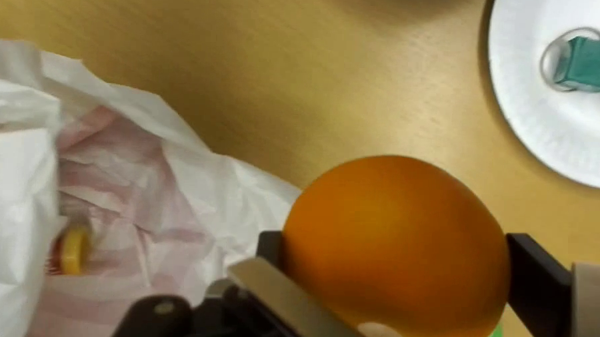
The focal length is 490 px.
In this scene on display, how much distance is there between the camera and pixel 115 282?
38.7 centimetres

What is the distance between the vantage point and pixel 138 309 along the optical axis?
108 millimetres

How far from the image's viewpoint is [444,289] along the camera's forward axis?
0.427 feet

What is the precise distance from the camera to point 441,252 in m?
0.132

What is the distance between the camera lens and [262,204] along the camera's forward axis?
34.0cm

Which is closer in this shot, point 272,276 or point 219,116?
point 272,276

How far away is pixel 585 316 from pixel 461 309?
0.035 meters

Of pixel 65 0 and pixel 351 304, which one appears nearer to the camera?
pixel 351 304

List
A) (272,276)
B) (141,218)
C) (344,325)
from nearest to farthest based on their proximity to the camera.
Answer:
(344,325), (272,276), (141,218)

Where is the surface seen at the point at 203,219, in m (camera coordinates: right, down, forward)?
(-0.072, 0.038, 0.365)

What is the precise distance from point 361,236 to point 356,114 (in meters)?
0.260

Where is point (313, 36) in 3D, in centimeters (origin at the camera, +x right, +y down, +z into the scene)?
(1.0, -10.2, 38.1)

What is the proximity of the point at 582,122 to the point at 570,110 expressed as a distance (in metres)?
0.014

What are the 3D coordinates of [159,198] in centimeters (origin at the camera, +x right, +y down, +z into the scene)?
(-10.9, 2.4, 37.7)

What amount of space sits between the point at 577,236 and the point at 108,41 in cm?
40.4

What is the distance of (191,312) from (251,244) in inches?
10.26

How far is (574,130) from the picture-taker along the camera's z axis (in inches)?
15.34

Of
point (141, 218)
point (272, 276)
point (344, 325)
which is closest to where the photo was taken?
point (344, 325)

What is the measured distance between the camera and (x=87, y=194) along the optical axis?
1.193 feet

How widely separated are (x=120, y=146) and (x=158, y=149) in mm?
29

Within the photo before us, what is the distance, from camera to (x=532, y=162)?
39.3 cm

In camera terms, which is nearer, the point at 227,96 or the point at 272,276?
the point at 272,276

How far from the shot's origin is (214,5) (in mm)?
377
